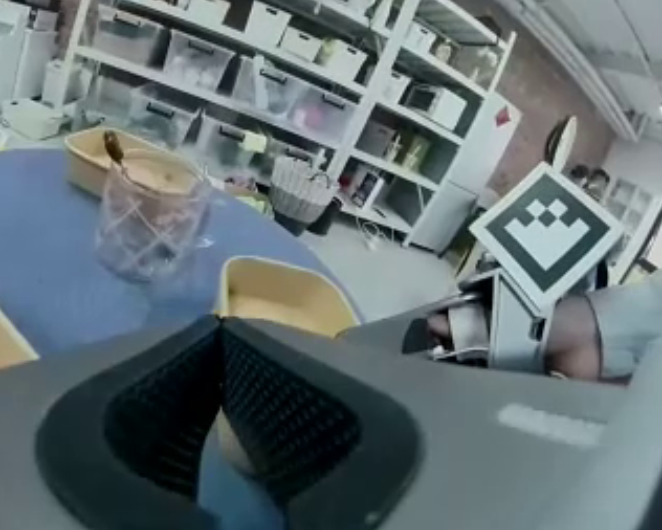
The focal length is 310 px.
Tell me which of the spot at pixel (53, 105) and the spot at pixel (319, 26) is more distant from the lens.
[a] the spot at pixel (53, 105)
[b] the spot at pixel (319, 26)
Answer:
[b]
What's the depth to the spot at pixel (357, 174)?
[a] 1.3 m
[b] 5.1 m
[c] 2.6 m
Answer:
[c]
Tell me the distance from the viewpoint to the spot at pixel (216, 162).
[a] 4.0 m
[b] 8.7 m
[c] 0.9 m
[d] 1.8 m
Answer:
[d]
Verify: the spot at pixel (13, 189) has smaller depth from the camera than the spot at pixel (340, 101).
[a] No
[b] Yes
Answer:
[b]
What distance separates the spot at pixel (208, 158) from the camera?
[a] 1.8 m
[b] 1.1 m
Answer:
[a]
